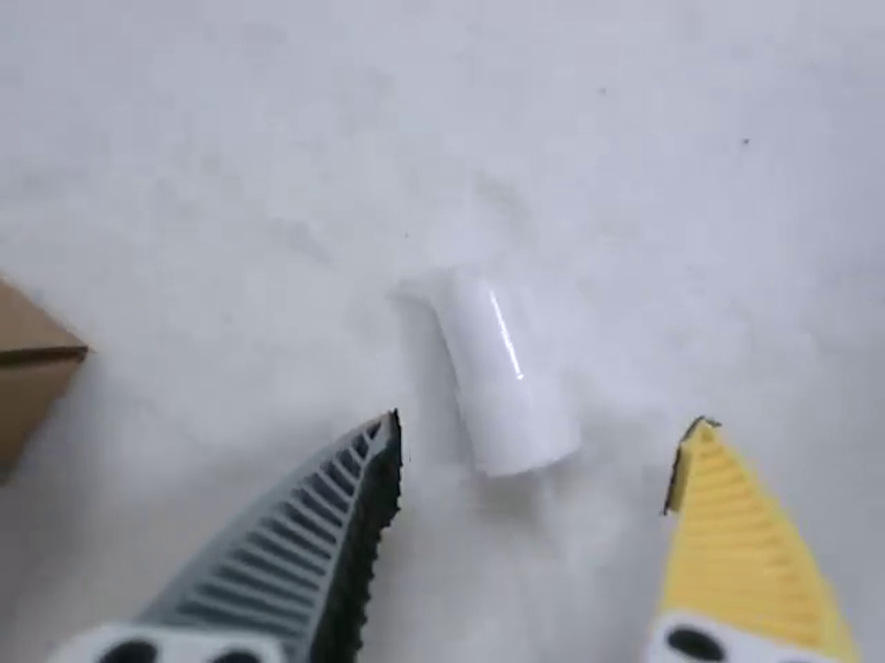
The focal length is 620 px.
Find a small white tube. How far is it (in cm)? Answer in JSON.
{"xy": [520, 427], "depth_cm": 14.3}
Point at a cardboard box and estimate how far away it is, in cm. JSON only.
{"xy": [42, 355], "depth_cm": 13.8}
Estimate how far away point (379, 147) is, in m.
0.149
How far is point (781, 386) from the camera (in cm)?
14.9
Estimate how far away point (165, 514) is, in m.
0.155
